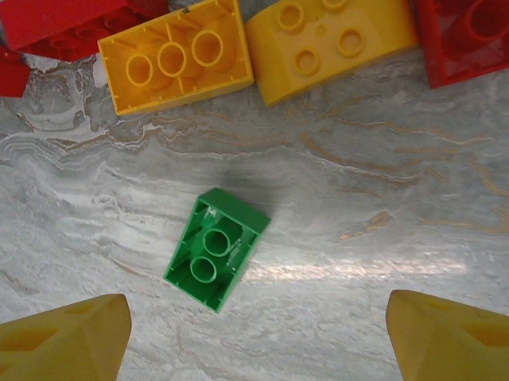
Loading items starting from the right side of the image, is the yellow brick near (184, 57) loaded after or before the red lego near (60, 29)?
(A) before (B) after
(A) before
Scanning the gripper left-to-right across the camera view, does it line up with the red lego near (60, 29) after or before crossing where it is now?
(A) after (B) before
(B) before
